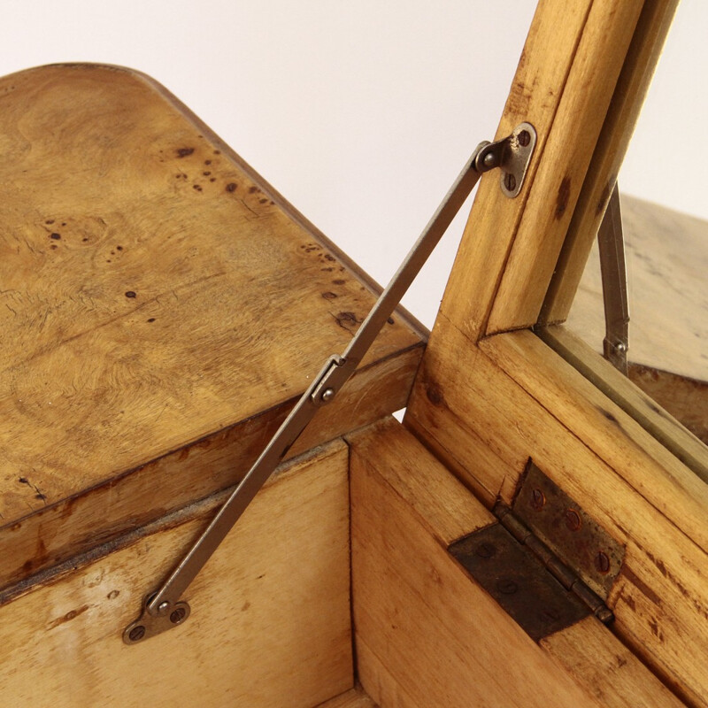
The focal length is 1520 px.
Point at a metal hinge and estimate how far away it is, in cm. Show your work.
Position in the image: (542, 559)
Endpoints: (493, 511), (611, 619)
Apparent size = sqrt((611 - 493)^2 + (619 - 511)^2) = 160 px
Physical size: about 5.1 cm
Distance from the camera = focal length * physical size / apparent size = 1520 * 5.1 / 160 = 48.4 cm
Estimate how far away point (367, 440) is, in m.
0.526
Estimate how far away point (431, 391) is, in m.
0.518
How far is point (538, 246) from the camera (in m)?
0.461
